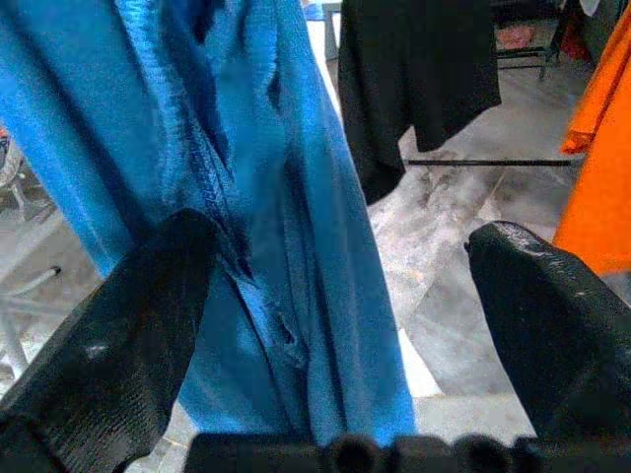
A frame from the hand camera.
What is the direct line distance between the surface at (90, 236) and the surface at (528, 271)?

About 9.0 cm

How much greater is the camera distance to the surface at (619, 228) than to the surface at (528, 271)?

About 63.5 cm

What distance separates the surface at (320, 145) from the camera?

About 9.7 cm

Quick one: depth of the surface at (323, 140)?

About 9.7 cm

Give me the range from the camera to the surface at (261, 199).

About 9.7 cm

What depth does the camera see the surface at (554, 187) at?

About 102.5 cm

Camera-to-surface at (90, 236) range?

About 8.7 cm

